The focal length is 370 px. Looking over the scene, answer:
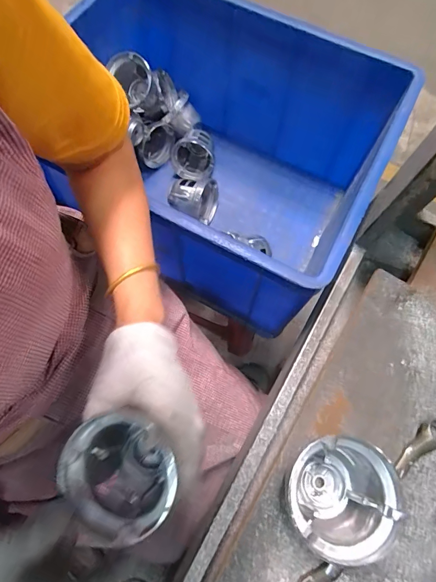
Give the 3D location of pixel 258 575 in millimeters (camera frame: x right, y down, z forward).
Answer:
(38, 265, 342)

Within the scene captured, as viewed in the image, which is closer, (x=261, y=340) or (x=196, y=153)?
(x=196, y=153)

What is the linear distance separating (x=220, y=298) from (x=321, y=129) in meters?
0.40

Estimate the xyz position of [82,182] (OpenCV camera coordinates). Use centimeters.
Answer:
(-13.8, -11.0, 37.2)

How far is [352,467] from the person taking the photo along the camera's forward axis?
1.159 feet

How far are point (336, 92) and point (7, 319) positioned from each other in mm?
633

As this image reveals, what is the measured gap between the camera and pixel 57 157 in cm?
30.1

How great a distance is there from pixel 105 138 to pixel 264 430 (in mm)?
353

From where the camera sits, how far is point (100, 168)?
36.1 cm

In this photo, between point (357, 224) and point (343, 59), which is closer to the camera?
point (357, 224)

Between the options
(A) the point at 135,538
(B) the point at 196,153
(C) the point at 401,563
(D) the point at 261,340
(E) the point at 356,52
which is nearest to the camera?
(A) the point at 135,538

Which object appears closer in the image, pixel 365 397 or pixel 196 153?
pixel 365 397

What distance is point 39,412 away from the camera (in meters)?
0.37

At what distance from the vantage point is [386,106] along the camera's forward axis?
61.1cm

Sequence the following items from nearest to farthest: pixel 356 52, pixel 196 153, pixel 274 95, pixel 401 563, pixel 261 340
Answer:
pixel 401 563
pixel 356 52
pixel 274 95
pixel 196 153
pixel 261 340

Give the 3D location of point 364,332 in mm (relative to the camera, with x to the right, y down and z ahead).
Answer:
(168, 48, 421)

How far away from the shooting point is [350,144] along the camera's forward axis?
0.72m

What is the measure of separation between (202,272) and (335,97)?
1.283 ft

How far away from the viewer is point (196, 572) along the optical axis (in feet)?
1.27

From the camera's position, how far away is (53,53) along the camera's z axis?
0.24 m

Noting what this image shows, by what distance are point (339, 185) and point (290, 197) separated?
4.42 inches

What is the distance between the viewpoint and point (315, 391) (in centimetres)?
40.0

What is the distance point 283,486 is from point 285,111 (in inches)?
26.28
